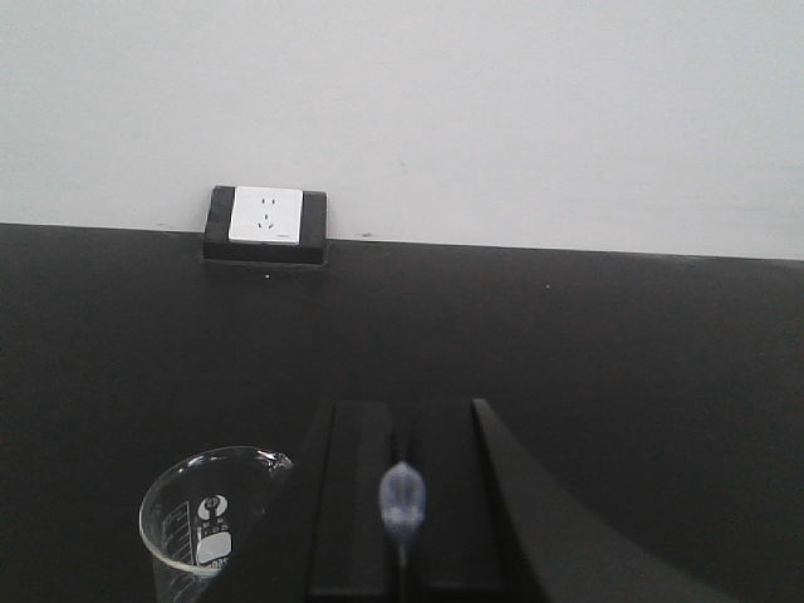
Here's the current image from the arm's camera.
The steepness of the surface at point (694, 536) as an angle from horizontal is 0°.
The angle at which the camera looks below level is 27°.
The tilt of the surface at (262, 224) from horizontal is 32°.
